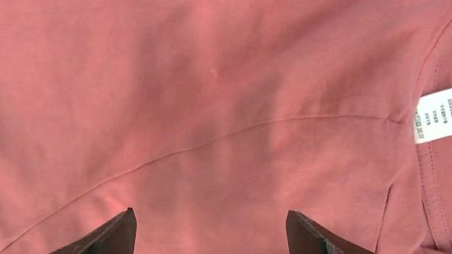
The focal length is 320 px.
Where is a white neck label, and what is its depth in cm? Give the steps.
Location: (449, 112)
Opposite edges: (439, 92), (450, 135)
Size in the image = √((450 - 439)² + (135 - 92)²) = 44 px
True size ≈ 2.6 cm
Distance = focal length · true size / size in the image = 320 · 2.6 / 44 = 18.9 cm
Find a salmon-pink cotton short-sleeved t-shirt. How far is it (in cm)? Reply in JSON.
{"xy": [213, 106], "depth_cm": 17.5}
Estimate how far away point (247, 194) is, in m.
0.188
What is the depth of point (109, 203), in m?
0.181
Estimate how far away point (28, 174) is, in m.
0.173
